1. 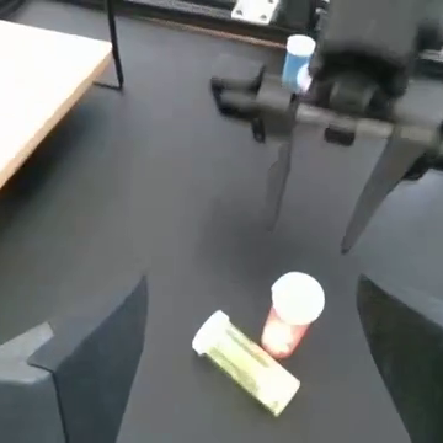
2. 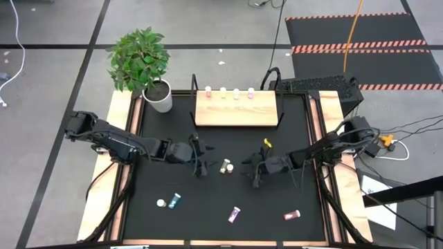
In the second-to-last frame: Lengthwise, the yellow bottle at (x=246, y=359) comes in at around 65 mm.
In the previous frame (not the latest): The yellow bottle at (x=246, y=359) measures 25 mm across.
